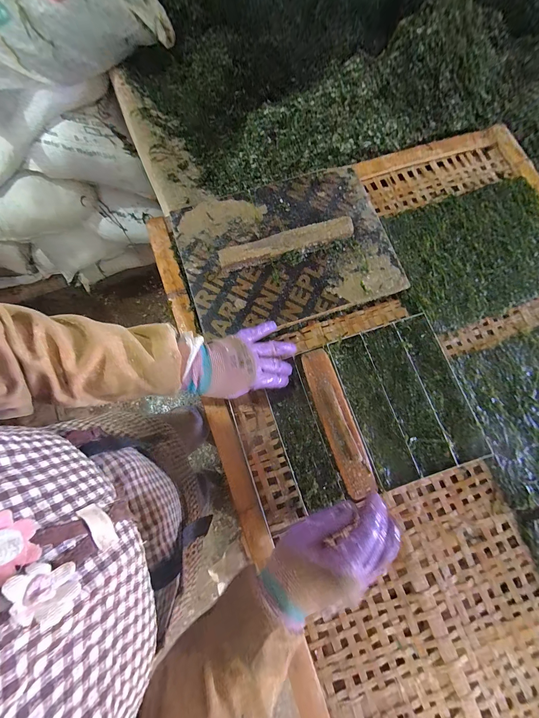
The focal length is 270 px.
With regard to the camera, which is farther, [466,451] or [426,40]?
[426,40]

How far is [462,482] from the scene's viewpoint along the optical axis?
1.413 feet

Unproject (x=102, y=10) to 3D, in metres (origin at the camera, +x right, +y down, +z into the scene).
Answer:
(-0.404, -0.843, 0.651)

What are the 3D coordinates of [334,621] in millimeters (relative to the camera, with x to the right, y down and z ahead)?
(94, 380, 390)

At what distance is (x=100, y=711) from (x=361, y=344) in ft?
1.496

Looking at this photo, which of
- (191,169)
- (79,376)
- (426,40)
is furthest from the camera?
(191,169)

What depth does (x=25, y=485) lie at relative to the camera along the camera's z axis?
18.8 cm

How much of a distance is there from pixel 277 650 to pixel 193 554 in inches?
15.09

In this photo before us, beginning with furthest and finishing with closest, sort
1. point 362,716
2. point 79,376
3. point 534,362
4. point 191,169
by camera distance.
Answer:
point 191,169 → point 534,362 → point 362,716 → point 79,376

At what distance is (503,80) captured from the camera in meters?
0.628

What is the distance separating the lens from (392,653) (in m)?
0.384

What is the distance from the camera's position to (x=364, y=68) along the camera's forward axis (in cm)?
57.9

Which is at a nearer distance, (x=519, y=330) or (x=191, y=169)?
(x=519, y=330)

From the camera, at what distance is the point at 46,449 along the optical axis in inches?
9.05

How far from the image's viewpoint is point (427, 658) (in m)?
0.381

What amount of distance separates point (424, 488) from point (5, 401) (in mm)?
563

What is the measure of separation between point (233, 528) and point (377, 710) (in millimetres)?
926

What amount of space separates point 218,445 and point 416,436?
0.315 m

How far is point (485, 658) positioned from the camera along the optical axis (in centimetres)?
38.8

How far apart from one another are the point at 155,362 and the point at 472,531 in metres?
0.525

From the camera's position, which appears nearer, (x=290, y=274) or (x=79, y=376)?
(x=79, y=376)

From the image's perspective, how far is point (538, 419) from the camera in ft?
1.454

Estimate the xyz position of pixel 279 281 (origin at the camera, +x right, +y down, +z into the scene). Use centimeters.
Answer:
(1.8, -13.5, 46.9)
